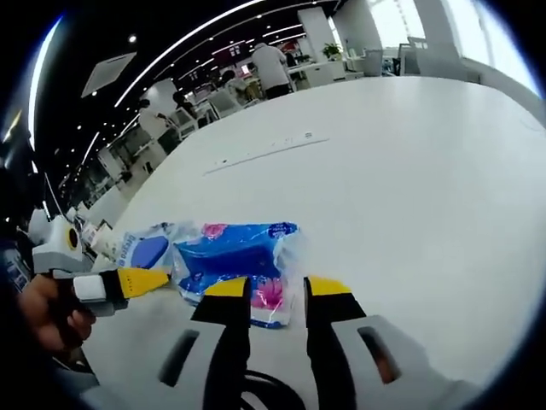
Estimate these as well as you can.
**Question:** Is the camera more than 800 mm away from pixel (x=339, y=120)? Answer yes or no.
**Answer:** No

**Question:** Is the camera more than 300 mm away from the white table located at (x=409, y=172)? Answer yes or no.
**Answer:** No

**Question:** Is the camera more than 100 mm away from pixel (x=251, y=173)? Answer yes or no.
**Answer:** Yes

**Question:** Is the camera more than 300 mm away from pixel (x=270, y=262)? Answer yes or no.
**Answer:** No

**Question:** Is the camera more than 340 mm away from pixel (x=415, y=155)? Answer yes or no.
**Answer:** No

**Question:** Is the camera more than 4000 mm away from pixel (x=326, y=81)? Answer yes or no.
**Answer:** No

